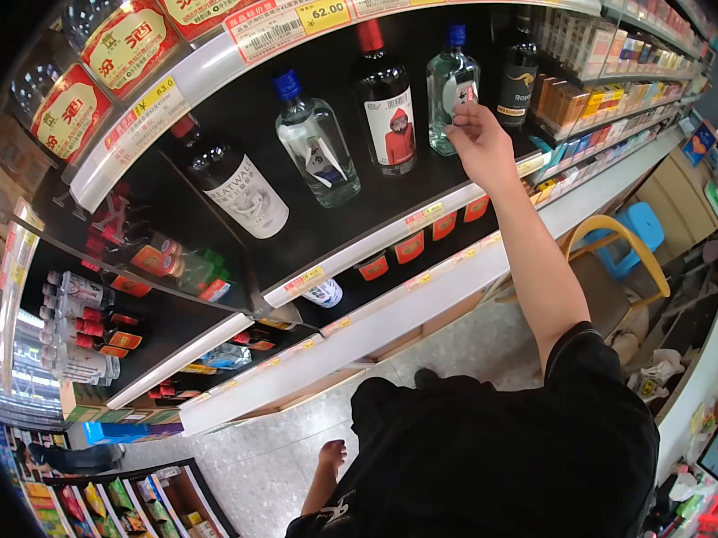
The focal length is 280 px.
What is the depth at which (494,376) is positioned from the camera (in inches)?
48.17

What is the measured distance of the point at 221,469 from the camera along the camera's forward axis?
1.315 m

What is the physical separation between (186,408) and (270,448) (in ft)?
3.048

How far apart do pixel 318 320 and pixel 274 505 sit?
1.455 m

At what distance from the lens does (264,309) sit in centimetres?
52.7

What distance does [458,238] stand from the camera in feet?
2.440

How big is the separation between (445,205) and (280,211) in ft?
0.812

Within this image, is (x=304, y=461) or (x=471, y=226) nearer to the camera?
(x=471, y=226)

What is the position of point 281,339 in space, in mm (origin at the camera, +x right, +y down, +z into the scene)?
(-206, 182, 687)

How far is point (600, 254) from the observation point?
3.580 feet

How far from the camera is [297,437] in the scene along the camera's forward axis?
4.391ft

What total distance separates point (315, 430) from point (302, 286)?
49.72 inches

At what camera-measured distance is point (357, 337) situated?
26.76 inches

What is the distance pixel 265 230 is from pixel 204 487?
2029 mm

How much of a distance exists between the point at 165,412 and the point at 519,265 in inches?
40.99

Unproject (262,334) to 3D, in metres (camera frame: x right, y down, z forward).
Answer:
(-0.242, 0.158, 0.640)

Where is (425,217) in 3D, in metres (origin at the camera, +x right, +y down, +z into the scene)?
(0.099, -0.078, 0.400)

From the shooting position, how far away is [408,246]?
1.918 feet

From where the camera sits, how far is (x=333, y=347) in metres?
0.676

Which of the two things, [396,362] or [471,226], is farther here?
[396,362]
